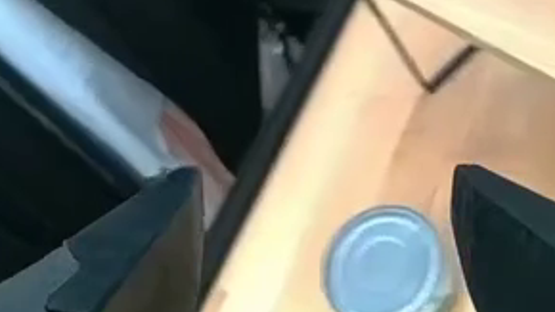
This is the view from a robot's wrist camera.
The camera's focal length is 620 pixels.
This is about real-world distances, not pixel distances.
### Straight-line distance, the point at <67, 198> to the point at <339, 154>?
about 1.06 metres

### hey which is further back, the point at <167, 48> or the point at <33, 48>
the point at <167, 48>

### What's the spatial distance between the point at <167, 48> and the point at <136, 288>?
about 1.52 metres

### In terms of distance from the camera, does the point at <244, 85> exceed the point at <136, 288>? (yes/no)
yes

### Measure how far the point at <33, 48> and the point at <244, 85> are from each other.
about 0.72 metres

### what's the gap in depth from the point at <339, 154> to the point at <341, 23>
about 0.09 metres

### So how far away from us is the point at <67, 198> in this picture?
about 1.46 metres

